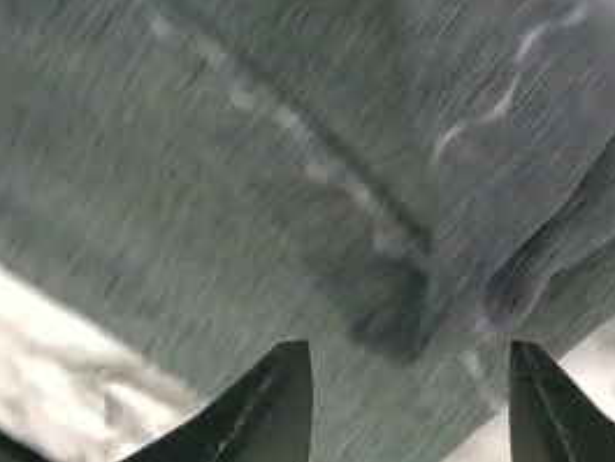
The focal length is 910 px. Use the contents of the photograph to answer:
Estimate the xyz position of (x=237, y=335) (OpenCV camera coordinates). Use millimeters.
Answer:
(-18, 28, 252)

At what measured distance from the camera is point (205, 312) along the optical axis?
0.840 feet

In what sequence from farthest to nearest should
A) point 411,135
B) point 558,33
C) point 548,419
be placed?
point 411,135 → point 558,33 → point 548,419

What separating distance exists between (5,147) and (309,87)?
10.2cm

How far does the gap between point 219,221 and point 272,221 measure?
20 millimetres

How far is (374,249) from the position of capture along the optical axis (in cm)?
20.5

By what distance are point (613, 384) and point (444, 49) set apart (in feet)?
0.349

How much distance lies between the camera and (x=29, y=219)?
26.4 cm

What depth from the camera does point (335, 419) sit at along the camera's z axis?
0.802 ft

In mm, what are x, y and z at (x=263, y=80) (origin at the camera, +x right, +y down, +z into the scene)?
(-9, -32, 198)

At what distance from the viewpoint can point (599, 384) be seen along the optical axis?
0.217 metres

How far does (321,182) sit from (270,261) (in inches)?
1.45

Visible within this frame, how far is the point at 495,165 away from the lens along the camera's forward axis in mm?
148

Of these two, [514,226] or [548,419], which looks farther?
[514,226]

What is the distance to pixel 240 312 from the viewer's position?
0.818 feet

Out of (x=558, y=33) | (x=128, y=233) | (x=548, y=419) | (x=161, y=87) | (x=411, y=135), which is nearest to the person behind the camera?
(x=548, y=419)

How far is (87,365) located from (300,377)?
0.628 feet

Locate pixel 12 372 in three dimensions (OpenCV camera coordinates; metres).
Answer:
(-0.103, 0.050, 0.340)

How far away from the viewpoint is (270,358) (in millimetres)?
138

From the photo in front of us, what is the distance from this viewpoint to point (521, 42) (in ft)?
0.483

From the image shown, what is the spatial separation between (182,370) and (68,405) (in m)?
0.089

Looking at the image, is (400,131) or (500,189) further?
(400,131)

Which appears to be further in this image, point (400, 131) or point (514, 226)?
point (400, 131)
